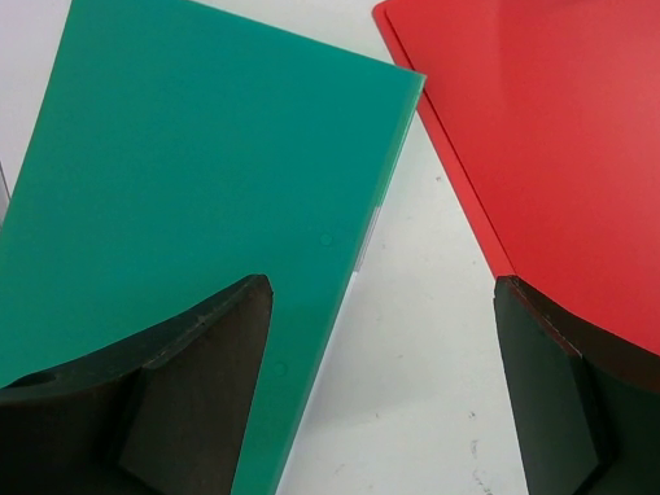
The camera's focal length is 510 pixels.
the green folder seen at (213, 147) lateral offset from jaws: 11 cm to the left
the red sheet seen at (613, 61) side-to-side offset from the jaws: 14 cm to the right
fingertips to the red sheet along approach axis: 19 cm
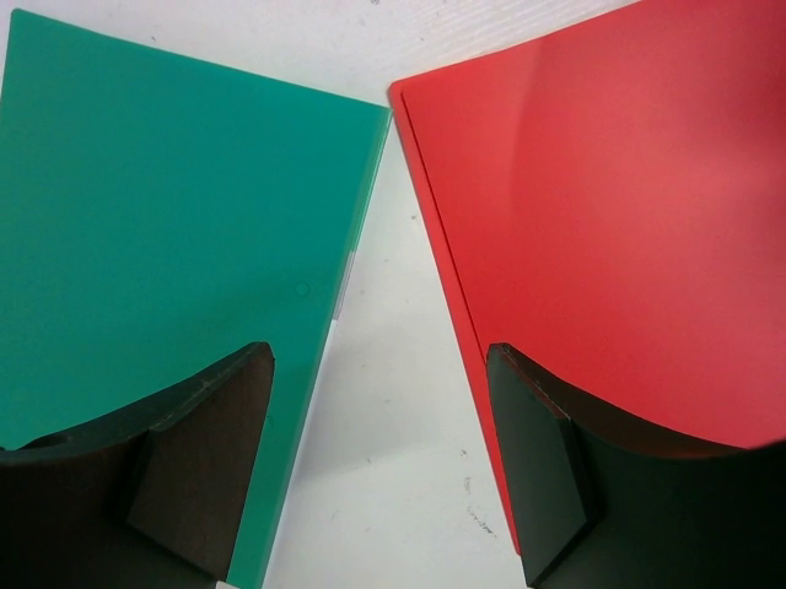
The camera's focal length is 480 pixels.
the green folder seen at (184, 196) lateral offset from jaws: 12 cm to the left
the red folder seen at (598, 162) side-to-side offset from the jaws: 12 cm to the right
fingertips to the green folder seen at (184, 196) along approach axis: 15 cm
